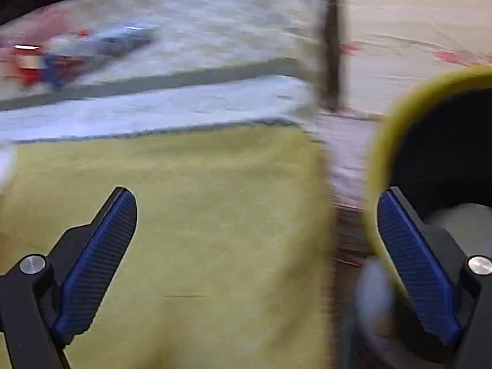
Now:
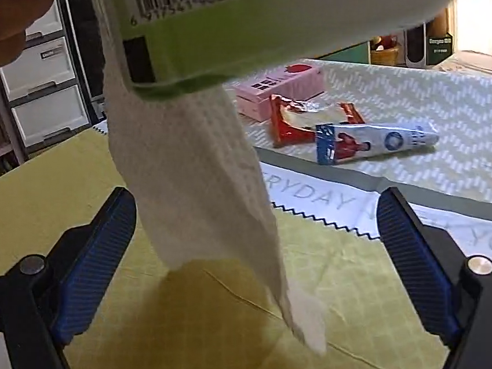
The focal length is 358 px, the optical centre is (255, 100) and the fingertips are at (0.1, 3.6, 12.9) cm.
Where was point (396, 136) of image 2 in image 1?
[106, 39]
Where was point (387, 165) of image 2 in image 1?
[108, 70]
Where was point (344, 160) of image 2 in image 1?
[69, 80]
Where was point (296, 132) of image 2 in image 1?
[38, 72]
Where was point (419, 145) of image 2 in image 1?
[133, 41]
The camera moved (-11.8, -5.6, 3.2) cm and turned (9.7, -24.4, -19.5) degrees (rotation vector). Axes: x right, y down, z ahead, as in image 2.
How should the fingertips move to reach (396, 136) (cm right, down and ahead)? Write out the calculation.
Same point in image 1: (106, 39)
Lens distortion: too large to triangulate
Estimated depth ≈ 33.1 cm
Right of the camera ≈ 13.8 cm
Down from the camera ≈ 3.5 cm
Offset = (right, down, depth) - fingertips = (13.8, 3.5, 33.1) - (0.1, 3.6, 12.9) = (13.7, -0.1, 20.2) cm
Would closing now pinch that exact spot? no
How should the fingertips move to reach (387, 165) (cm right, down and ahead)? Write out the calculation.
Same point in image 1: (108, 70)
Lens distortion: too large to triangulate
Estimated depth ≈ 32.3 cm
Right of the camera ≈ 12.7 cm
Down from the camera ≈ 6.3 cm
Offset = (right, down, depth) - fingertips = (12.7, 6.3, 32.3) - (0.1, 3.6, 12.9) = (12.6, 2.7, 19.4) cm
Would closing now pinch that exact spot? no
